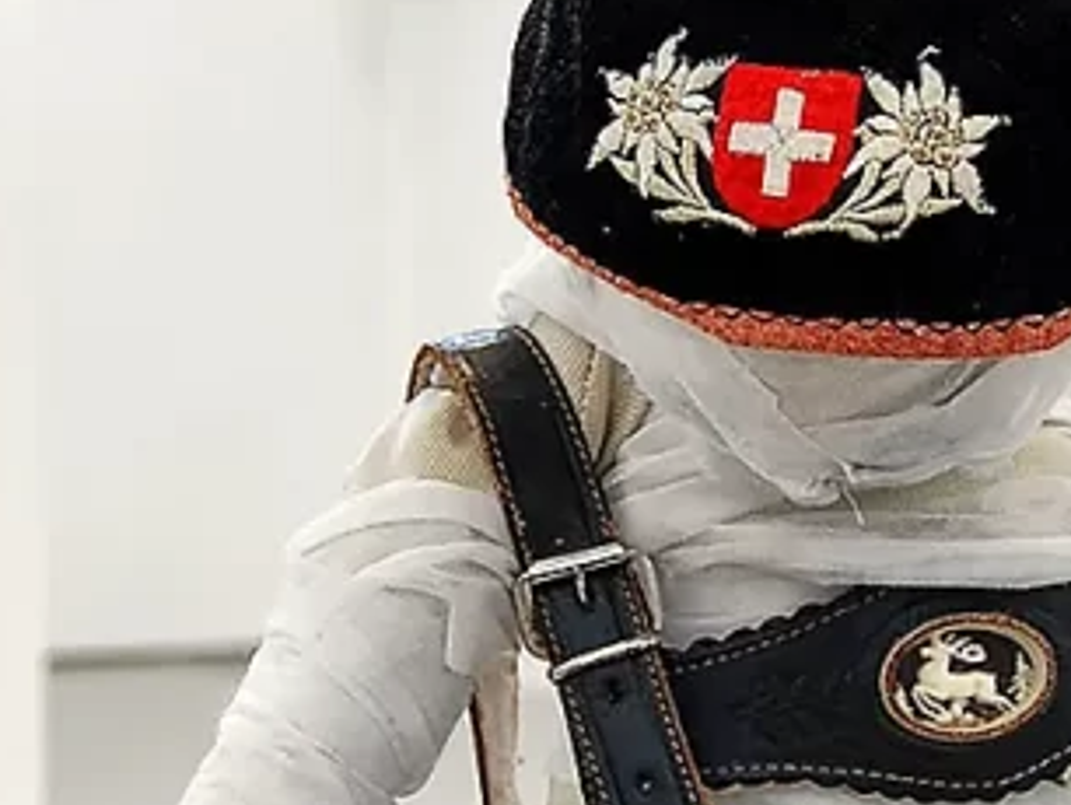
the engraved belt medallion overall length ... 4.6 cm
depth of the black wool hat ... 109.8 cm
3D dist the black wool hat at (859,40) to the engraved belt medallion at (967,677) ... 18.1 cm
